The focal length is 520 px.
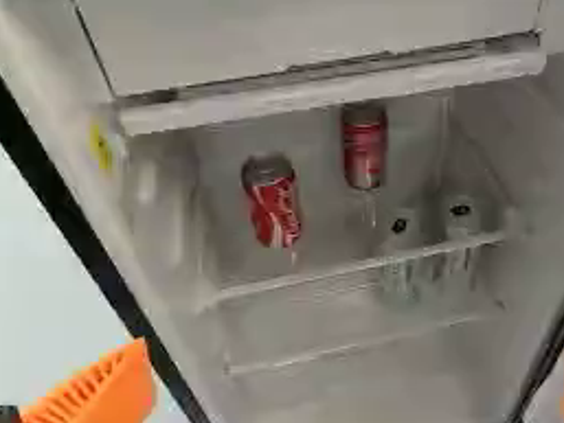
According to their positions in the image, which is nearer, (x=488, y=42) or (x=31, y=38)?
(x=31, y=38)

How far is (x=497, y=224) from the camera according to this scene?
0.638 metres

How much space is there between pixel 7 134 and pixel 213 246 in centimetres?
40.8

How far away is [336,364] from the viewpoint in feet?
2.919

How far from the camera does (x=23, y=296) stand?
45.76 inches

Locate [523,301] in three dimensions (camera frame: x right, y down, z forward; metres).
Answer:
(0.313, 0.118, 0.633)

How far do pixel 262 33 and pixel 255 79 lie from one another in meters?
0.043

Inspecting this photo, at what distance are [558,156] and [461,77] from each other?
165 millimetres

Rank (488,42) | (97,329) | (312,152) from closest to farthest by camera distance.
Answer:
(488,42) < (312,152) < (97,329)

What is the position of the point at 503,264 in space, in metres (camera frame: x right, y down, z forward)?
(0.301, 0.072, 0.669)

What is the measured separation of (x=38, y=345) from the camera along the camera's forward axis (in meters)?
1.068

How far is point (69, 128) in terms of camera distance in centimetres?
34.1

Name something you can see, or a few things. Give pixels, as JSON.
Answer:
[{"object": "inner shelf", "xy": [334, 277]}]

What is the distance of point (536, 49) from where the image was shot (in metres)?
0.411

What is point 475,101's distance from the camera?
0.676m

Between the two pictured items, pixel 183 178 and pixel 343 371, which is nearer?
pixel 183 178

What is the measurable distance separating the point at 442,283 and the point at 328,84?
1.344 feet

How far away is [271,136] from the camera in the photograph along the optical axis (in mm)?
745
